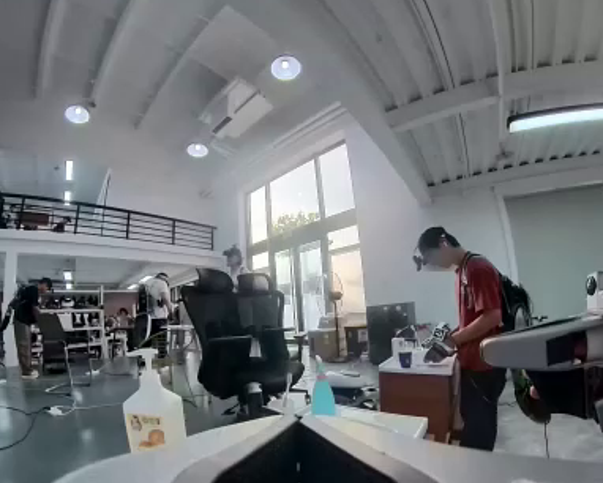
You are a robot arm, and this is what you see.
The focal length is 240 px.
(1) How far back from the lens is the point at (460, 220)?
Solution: Approximately 330.0 centimetres.
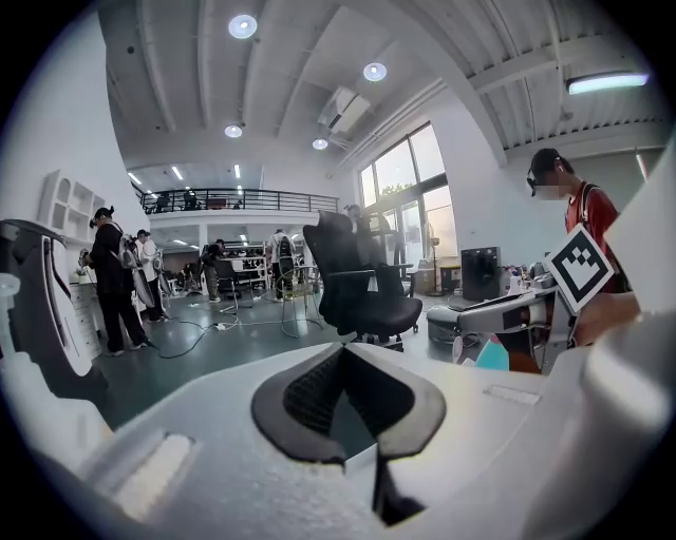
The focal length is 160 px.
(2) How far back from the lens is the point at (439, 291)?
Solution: Approximately 297.8 centimetres.
